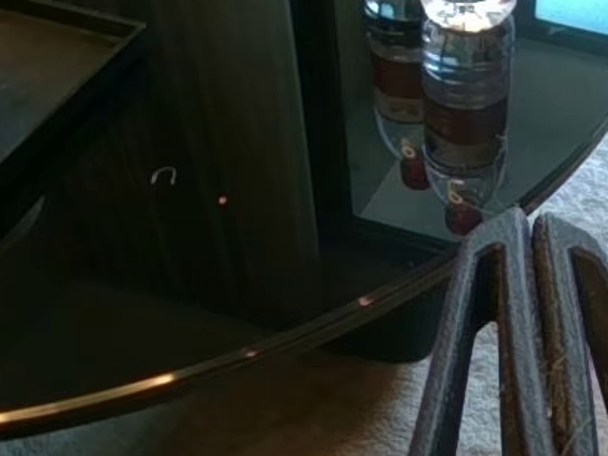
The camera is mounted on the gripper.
* **pixel (288, 416)/pixel (164, 241) closer to camera:** pixel (164, 241)
* **pixel (288, 416) distance from pixel (164, 241) (cm):** 46.8
* **depth order pixel (220, 40) vs pixel (214, 269) - farther:** pixel (220, 40)
